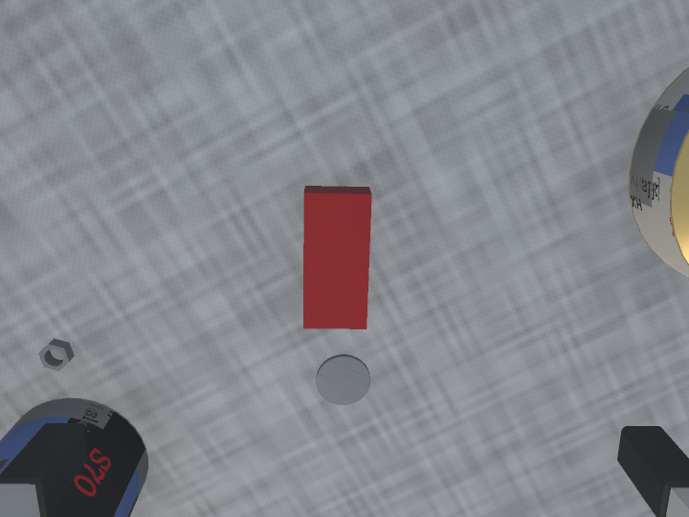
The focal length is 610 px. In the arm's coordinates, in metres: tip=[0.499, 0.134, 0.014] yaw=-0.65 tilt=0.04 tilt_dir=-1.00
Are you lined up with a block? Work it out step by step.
Block: pixel (336, 257)
Going straight down, the gripper lands at: (340, 279)
Error right in the picture ~ -0.001 m
Error up in the picture ~ 0.008 m
Picture right, in the arm's axes = (cos(yaw), sin(yaw)) = (cos(-0.65), sin(-0.65)) = (0.796, -0.605)
Picture up, in the arm's axes = (-sin(yaw), cos(yaw)) = (0.605, 0.796)
Move = error right * picture right + error up * picture up = -0.001 * (0.796, -0.605) + 0.008 * (0.605, 0.796) = (0.004, 0.007) m
Target = tip + move = (0.499, 0.134) + (0.004, 0.007) = (0.503, 0.141) m
Length of the move = sqrt(0.004**2 + 0.007**2) = 0.008 m
Lined up (within 0.02 m)? 0.008 < 0.02, so yes
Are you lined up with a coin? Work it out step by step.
Coin: pixel (343, 379)
Going straight down, the gripper lands at: (340, 279)
Error right in the picture ~ 0.002 m
Error up in the picture ~ -0.044 m
Picture right, in the arm's axes = (cos(yaw), sin(yaw)) = (cos(-0.65), sin(-0.65)) = (0.796, -0.605)
Picture up, in the arm's axes = (-sin(yaw), cos(yaw)) = (0.605, 0.796)
Move = error right * picture right + error up * picture up = 0.002 * (0.796, -0.605) + (-0.044) * (0.605, 0.796) = (-0.025, -0.036) m
Target = tip + move = (0.499, 0.134) + (-0.025, -0.036) = (0.474, 0.098) m
Length of the move = sqrt((-0.025)**2 + (-0.036)**2) = 0.044 m
Lined up (within 0.02 m)? 0.044 >= 0.02, so no
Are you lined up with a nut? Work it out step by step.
Nut: pixel (55, 362)
Going straight down, the gripper lands at: (340, 279)
Error right in the picture ~ -0.104 m
Error up in the picture ~ -0.035 m
Picture right, in the arm's axes = (cos(yaw), sin(yaw)) = (cos(-0.65), sin(-0.65)) = (0.796, -0.605)
Picture up, in the arm's axes = (-sin(yaw), cos(yaw)) = (0.605, 0.796)
Move = error right * picture right + error up * picture up = -0.104 * (0.796, -0.605) + (-0.035) * (0.605, 0.796) = (-0.104, 0.035) m
Target = tip + move = (0.499, 0.134) + (-0.104, 0.035) = (0.395, 0.169) m
Length of the move = sqrt((-0.104)**2 + 0.035**2) = 0.110 m
Lined up (within 0.02 m)? 0.110 >= 0.02, so no
